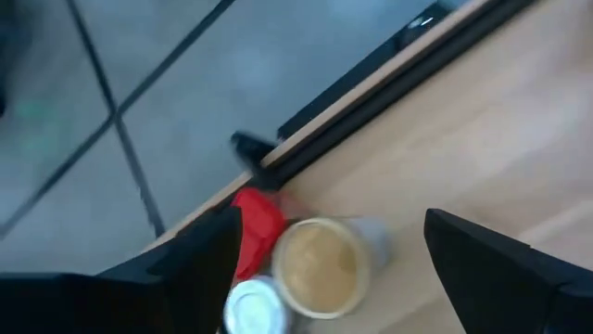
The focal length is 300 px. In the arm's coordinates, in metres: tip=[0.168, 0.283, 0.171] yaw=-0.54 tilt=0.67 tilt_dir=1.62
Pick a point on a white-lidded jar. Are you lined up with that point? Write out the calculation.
White-lidded jar: pixel (258, 306)
Spot straight below the gripper: (392, 226)
Offset right in the image ≈ -0.072 m
Offset up in the image ≈ -0.051 m
Image right, in the arm's axes = (cos(yaw), sin(yaw)) = (cos(-0.54), sin(-0.54)) = (0.858, -0.514)
Image up, in the arm's axes = (-sin(yaw), cos(yaw)) = (0.514, 0.858)
Move = offset right · image right + offset up · image up = -0.072 · (0.858, -0.514) + (-0.051) · (0.514, 0.858) = (-0.088, -0.007) m
Target = tip + move = (0.168, 0.283) + (-0.088, -0.007) = (0.080, 0.276) m
Length of the move = √((-0.088)² + (-0.007)²) = 0.088 m
Lined up (within 0.02 m)? 0.088 ≥ 0.02, so no
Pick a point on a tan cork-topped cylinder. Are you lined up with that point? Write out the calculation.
Tan cork-topped cylinder: pixel (319, 267)
Spot straight below the gripper: (392, 226)
Offset right in the image ≈ -0.030 m
Offset up in the image ≈ -0.025 m
Image right, in the arm's axes = (cos(yaw), sin(yaw)) = (cos(-0.54), sin(-0.54)) = (0.858, -0.514)
Image up, in the arm's axes = (-sin(yaw), cos(yaw)) = (0.514, 0.858)
Move = offset right · image right + offset up · image up = -0.030 · (0.858, -0.514) + (-0.025) · (0.514, 0.858) = (-0.039, -0.006) m
Target = tip + move = (0.168, 0.283) + (-0.039, -0.006) = (0.129, 0.277) m
Length of the move = √((-0.039)² + (-0.006)²) = 0.039 m
Lined up (within 0.02 m)? 0.039 ≥ 0.02, so no
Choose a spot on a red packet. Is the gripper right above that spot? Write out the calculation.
Red packet: pixel (258, 228)
Spot straight below the gripper: (392, 226)
Offset right in the image ≈ -0.086 m
Offset up in the image ≈ -0.002 m
Image right, in the arm's axes = (cos(yaw), sin(yaw)) = (cos(-0.54), sin(-0.54)) = (0.858, -0.514)
Image up, in the arm's axes = (-sin(yaw), cos(yaw)) = (0.514, 0.858)
Move = offset right · image right + offset up · image up = -0.086 · (0.858, -0.514) + (-0.002) · (0.514, 0.858) = (-0.075, 0.042) m
Target = tip + move = (0.168, 0.283) + (-0.075, 0.042) = (0.093, 0.325) m
Length of the move = √((-0.075)² + 0.042²) = 0.086 m
Lined up (within 0.02 m)? 0.086 ≥ 0.02, so no
